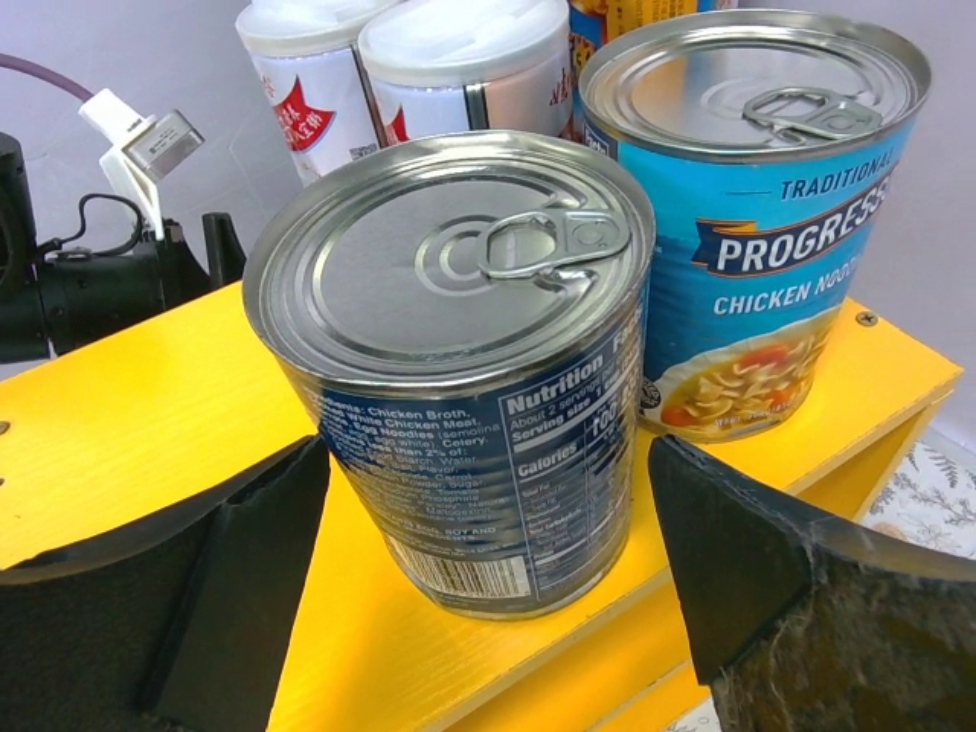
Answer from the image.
1. To have a horizontal scan of the image reach the blue can at (760, 122) before the white-lidded can at (473, 64), should it begin at the left or right edge?
Right
2. In an image editor, if I drag the lid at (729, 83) horizontally until it overlaps the gripper, which direction, right or left, do I drag?
Left
3. To have a horizontal scan of the image reach the lid before the round silver-topped can at (446, 296), should it begin at the left or right edge?
Right
4. If the robot must leave behind whichever item appears nearer the bottom of the photo, which of the round silver-topped can at (446, 296) or the white-lidded can at (473, 64) does it take?
The white-lidded can
5. The gripper is over the blue can at (760, 122) and must go to the round silver-topped can at (446, 296). Which way across the image should it move, right or left?
Left
